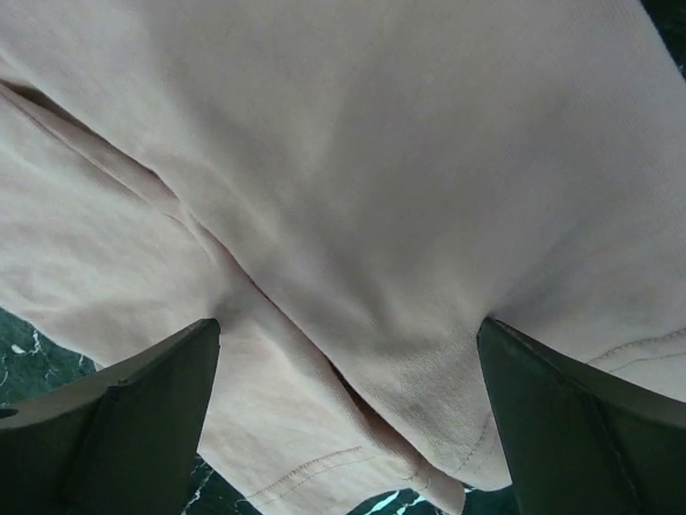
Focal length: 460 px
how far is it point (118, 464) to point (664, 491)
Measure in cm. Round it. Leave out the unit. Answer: 9
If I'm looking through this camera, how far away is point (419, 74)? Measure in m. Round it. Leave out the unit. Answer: 0.11
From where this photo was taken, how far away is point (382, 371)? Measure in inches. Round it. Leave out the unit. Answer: 6
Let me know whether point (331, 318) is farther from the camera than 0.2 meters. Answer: No.
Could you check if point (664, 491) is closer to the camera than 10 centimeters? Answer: Yes.
